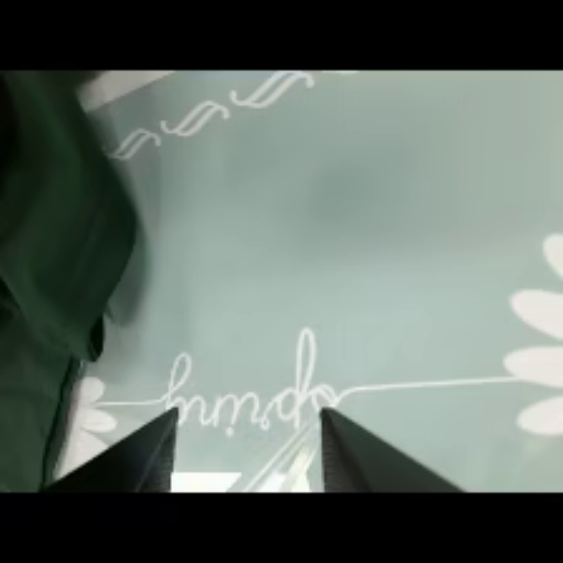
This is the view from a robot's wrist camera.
Operator: Work out how far the spot at (405, 235) is from the camera's viewpoint. Tell me briefly.
Robot: I'd estimate 20.6 cm.
Operator: Work out how far the spot at (56, 121) is from the camera's viewpoint. Tell me briefly.
Robot: I'd estimate 23.6 cm.
Operator: Work out how far the spot at (476, 320) is from the camera's viewpoint. Tell me briefly.
Robot: I'd estimate 20.3 cm.
Operator: Work out how far the spot at (282, 322) is from the camera's viewpoint. Tell me briefly.
Robot: I'd estimate 23.9 cm.
Operator: Work out how far the spot at (207, 420) is from the camera's viewpoint. Tell me briefly.
Robot: I'd estimate 27.6 cm.
Operator: Work out how far the spot at (498, 209) is from the camera's viewpoint. Tell me briefly.
Robot: I'd estimate 18.9 cm.
Operator: Camera-to-spot at (104, 418) range? Tell me briefly.
Robot: Close to 31.0 cm.
Operator: The spot at (476, 320) is how far from the spot at (405, 235)? Tell me briefly.
Robot: Estimated: 3.9 cm.
